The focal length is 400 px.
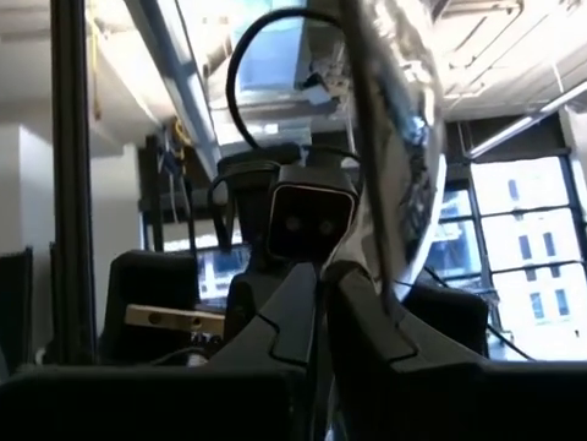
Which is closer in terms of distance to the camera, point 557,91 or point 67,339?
point 67,339

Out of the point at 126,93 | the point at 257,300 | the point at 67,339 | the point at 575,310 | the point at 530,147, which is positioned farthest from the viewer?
the point at 530,147

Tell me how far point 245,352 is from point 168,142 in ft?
14.57

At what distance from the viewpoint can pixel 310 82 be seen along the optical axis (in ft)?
12.04

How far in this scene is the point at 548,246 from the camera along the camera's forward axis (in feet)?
14.30

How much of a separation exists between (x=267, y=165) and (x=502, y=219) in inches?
191.37

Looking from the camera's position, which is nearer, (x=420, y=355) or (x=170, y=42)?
(x=420, y=355)

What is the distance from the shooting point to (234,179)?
0.885 ft

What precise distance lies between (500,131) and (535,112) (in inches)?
15.53

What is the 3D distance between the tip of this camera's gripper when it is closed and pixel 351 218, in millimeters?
111

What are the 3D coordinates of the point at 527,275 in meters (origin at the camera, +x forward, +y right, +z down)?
(4.359, 2.568, 0.597)

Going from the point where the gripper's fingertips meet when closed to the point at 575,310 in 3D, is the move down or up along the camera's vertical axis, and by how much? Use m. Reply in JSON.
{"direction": "down", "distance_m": 0.925}

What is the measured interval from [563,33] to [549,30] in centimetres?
15.5

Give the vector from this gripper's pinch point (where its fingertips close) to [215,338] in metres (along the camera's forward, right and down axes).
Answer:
(0.077, -0.046, 0.038)

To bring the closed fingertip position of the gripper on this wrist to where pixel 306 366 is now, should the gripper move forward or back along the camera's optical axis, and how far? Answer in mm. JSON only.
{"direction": "back", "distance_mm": 49}

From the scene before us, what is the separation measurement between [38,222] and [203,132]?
1.67m

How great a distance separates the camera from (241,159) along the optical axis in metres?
0.28

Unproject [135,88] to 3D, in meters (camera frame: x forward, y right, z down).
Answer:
(3.648, -1.470, -1.219)

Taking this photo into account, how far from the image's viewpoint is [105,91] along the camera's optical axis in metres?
3.51

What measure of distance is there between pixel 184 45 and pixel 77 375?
10.612 feet

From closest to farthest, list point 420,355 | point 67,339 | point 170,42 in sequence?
1. point 420,355
2. point 67,339
3. point 170,42

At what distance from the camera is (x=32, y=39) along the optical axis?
117.19 inches

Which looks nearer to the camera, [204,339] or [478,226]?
[204,339]

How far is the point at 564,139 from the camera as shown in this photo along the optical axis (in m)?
4.43

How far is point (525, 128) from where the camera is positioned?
14.863 feet

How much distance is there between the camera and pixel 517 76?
406.0 cm

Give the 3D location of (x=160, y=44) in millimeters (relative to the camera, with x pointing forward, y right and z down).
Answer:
(2735, -925, -1222)
